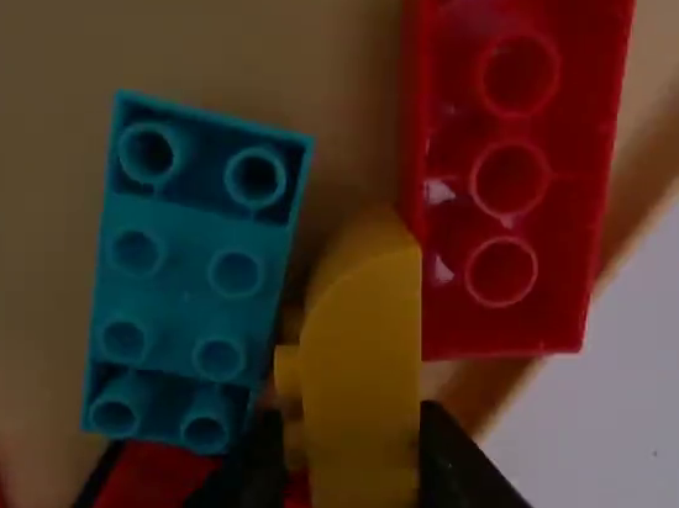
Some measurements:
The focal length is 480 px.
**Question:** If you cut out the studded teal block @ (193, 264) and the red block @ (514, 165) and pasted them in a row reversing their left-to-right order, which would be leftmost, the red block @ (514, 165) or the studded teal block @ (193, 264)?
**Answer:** The red block.

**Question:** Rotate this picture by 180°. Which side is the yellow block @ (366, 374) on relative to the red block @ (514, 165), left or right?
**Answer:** Right.

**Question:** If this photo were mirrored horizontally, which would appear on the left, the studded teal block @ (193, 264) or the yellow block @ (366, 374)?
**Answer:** The yellow block.

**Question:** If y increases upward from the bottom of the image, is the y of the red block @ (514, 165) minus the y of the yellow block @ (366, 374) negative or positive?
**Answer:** Positive.

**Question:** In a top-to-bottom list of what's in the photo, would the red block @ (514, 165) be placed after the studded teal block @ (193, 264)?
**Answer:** No.

